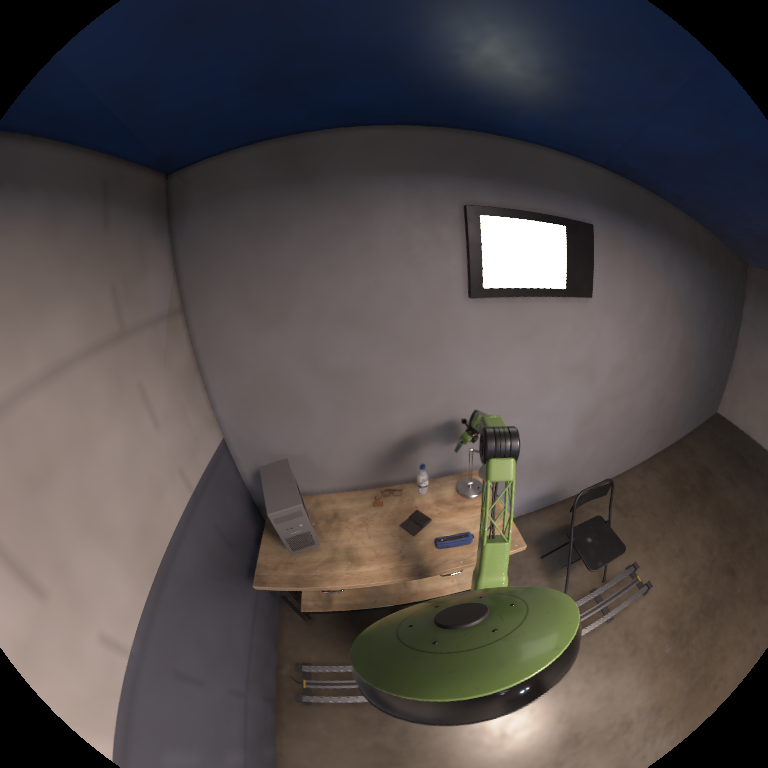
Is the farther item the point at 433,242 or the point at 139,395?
the point at 433,242

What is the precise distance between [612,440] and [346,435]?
2.31m

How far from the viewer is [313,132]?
2.809ft

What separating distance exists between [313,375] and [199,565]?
3.542 feet

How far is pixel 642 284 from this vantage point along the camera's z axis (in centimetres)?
132.4

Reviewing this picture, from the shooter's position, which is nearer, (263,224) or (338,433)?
(263,224)

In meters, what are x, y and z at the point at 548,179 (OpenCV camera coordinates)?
(0.871, -1.083, 1.025)

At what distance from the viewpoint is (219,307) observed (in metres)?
1.13

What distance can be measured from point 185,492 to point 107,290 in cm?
88.0

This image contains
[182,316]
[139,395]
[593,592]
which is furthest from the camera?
[593,592]

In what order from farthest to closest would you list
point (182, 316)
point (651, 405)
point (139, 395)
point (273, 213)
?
point (651, 405) > point (182, 316) > point (273, 213) > point (139, 395)

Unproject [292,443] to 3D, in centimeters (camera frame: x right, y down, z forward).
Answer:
(-51.0, 33.2, 148.5)

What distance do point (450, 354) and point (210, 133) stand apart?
4.939 ft

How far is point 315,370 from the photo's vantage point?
4.357 feet

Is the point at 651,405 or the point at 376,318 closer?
the point at 376,318

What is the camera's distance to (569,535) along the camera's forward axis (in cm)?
137.8

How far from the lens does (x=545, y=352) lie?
1.44 metres

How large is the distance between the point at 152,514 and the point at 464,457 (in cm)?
167.5

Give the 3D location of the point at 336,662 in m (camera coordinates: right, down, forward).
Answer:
(-0.301, 1.767, 1.134)

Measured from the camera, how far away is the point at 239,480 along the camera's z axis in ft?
4.96

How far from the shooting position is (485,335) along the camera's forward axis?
1358 millimetres

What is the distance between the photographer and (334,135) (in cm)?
87.6

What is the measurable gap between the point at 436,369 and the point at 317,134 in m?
1.28
